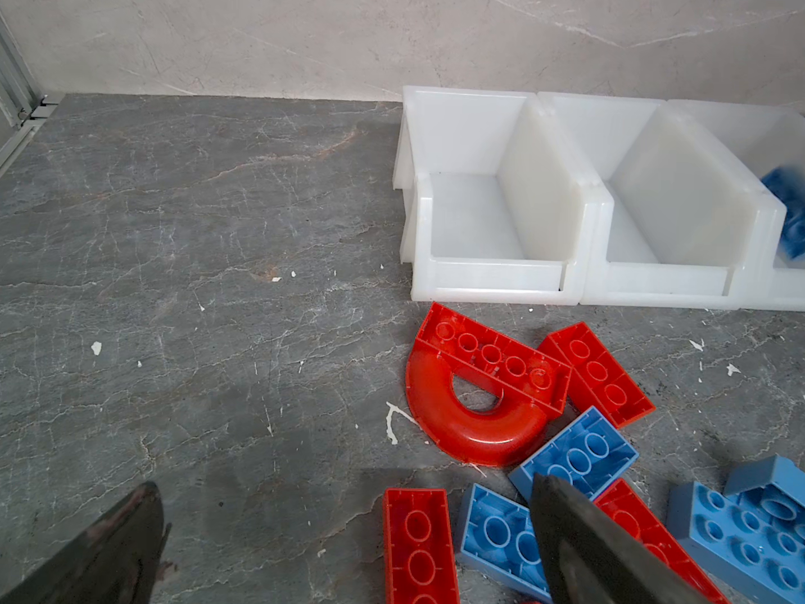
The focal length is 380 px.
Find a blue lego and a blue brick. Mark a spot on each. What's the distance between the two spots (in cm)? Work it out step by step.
Blue lego: pixel (740, 548), depth ≈ 19.4 cm
Blue brick: pixel (496, 546), depth ≈ 18.3 cm
Difference in the image plane ≈ 13.0 cm
Depth difference = 19.4 - 18.3 = 1.1 cm
Total distance = √(difference in the image plane² + depth difference²) = √(13.0² + 1.1²) = 13.0 cm
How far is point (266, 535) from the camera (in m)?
0.201
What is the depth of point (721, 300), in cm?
27.0
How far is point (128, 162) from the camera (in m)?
0.378
